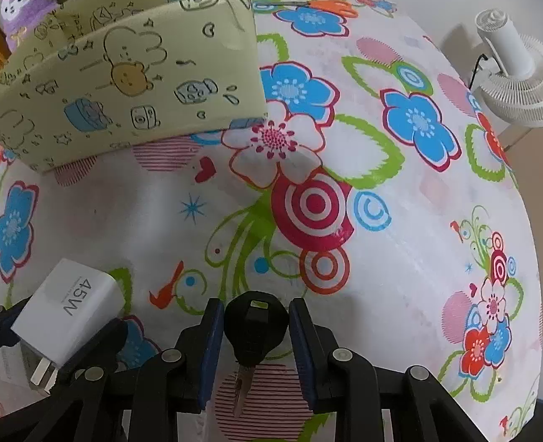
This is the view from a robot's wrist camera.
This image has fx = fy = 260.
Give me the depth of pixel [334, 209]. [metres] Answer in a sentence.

Pixel [334, 209] lies at roughly 0.155 m from the camera.

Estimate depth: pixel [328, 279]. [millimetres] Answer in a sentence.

Along the camera's viewing axis, pixel [328, 279] is 142 mm out.

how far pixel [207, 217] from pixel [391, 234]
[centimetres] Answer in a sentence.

The estimated distance from pixel [391, 234] to pixel [207, 217] is 11.5 cm.

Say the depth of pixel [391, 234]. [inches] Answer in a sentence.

Along the camera's viewing axis, pixel [391, 234] is 5.9 in out.

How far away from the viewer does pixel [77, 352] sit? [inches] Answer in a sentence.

Seen from the camera, pixel [77, 352] lies at a depth of 3.1 in.

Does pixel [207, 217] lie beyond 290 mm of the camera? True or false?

false

